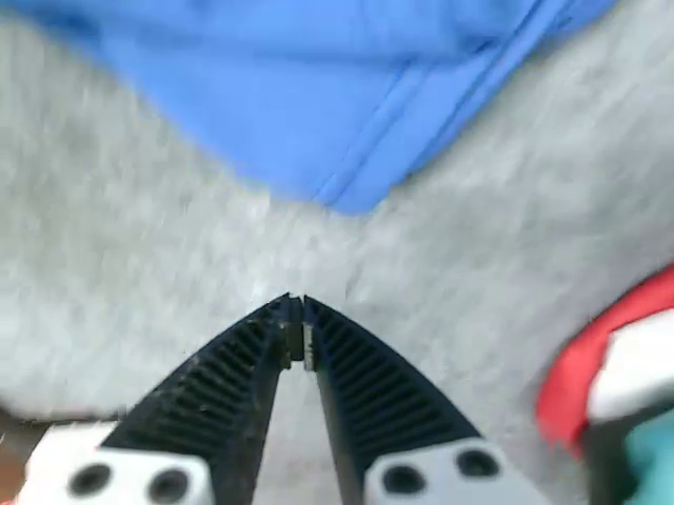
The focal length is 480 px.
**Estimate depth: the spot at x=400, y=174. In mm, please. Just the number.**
157

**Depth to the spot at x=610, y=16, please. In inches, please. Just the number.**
5.2

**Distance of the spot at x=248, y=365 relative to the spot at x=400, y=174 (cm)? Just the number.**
8.3

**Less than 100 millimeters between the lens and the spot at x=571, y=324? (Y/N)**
N

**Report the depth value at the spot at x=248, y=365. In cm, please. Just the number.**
10.5

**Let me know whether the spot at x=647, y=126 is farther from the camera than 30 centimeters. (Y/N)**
N

